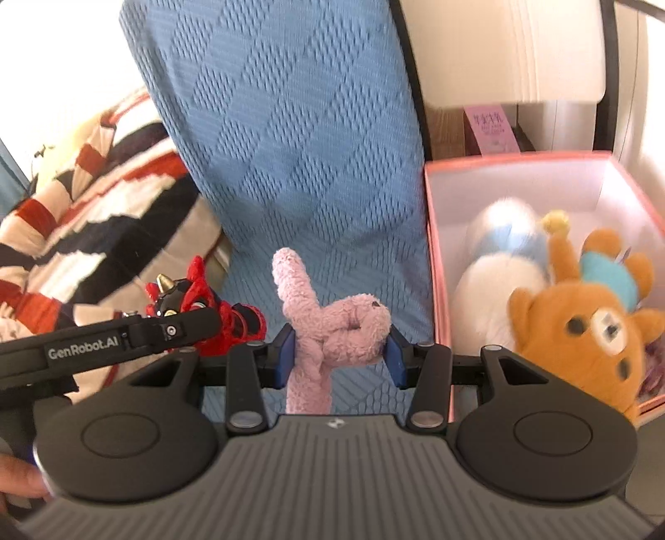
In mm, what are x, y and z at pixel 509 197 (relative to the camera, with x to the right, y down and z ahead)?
(225, -94, 363)

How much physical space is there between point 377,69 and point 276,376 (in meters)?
0.294

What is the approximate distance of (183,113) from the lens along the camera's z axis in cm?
34.6

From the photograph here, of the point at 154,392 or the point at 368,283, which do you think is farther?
the point at 368,283

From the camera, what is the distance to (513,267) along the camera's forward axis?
230 millimetres

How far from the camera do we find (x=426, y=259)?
16.68 inches

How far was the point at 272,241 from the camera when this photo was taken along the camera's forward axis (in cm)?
48.6

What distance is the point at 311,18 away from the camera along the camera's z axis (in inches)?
9.37

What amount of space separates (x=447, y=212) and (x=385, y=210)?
84 mm

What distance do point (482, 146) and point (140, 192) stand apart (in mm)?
974

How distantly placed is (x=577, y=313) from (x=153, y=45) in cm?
52.8

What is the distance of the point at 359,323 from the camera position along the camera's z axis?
129 millimetres

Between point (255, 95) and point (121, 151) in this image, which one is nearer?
point (255, 95)

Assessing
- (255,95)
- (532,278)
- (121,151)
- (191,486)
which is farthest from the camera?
(121,151)

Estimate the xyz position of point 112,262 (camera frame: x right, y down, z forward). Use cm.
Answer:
(-33.5, -0.8, 37.0)

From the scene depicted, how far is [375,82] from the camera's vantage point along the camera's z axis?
0.274m

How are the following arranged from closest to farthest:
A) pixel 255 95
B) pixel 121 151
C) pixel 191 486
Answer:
1. pixel 191 486
2. pixel 255 95
3. pixel 121 151

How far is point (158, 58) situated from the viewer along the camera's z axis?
0.291m

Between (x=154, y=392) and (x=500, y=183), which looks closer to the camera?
(x=154, y=392)

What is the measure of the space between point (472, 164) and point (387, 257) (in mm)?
177

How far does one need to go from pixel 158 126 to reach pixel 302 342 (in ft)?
2.611

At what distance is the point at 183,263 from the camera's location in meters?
0.480

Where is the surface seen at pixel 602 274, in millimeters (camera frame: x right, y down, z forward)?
(213, 6, 186)
